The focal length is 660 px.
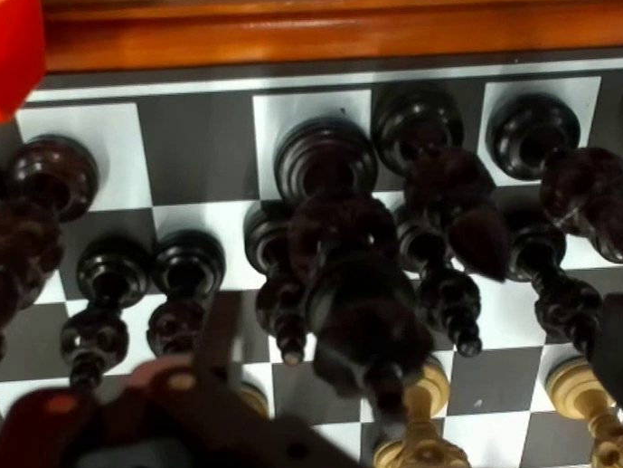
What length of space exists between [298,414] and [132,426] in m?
0.198

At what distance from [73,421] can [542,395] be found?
251mm

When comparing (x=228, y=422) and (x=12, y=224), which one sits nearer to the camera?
(x=228, y=422)

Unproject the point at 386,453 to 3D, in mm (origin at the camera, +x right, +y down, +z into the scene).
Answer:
(34, 101, 304)

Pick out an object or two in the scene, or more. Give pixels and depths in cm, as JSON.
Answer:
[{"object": "chessboard", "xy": [425, 24], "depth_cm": 21.8}]

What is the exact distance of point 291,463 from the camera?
0.087 meters

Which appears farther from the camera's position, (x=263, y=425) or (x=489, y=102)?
(x=489, y=102)

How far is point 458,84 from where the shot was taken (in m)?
0.225

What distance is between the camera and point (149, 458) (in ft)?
0.362

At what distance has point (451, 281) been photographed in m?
0.211

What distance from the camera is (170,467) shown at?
112 mm

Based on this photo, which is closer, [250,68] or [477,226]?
[477,226]

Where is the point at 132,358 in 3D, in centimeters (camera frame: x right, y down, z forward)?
(-7.5, 5.2, 27.4)

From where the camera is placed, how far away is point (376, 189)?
24.3 centimetres

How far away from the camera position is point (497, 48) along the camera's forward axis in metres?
0.223

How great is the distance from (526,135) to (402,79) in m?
0.046

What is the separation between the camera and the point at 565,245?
0.255 m

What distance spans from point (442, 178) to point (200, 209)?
0.316ft
